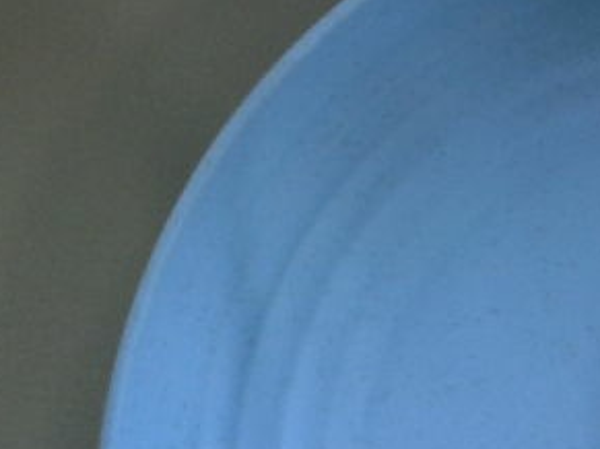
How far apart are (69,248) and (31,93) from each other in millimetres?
32

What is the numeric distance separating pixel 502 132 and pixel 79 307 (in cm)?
8.9

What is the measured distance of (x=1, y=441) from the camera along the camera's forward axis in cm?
18.6

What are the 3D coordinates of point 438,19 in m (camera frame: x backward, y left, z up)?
(-0.174, -0.025, 0.037)

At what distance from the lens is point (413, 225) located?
0.184 m

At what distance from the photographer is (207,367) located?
175 millimetres

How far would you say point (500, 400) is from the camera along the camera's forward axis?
7.29 inches

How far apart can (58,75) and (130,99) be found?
0.015m

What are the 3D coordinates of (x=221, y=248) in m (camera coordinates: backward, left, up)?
(-0.170, 0.014, -0.004)

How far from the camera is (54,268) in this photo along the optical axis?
0.616 feet

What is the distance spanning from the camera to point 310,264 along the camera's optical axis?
18.1 cm

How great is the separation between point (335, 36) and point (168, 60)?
0.040 m

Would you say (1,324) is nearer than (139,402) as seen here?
No

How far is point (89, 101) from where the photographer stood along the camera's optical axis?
7.43 inches

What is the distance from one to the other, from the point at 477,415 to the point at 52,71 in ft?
0.350

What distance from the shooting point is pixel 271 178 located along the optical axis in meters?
0.172

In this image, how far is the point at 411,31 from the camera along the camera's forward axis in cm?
17.3

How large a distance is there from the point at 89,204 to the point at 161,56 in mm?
33

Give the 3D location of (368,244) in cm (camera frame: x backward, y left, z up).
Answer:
(-18.3, -1.3, -0.4)
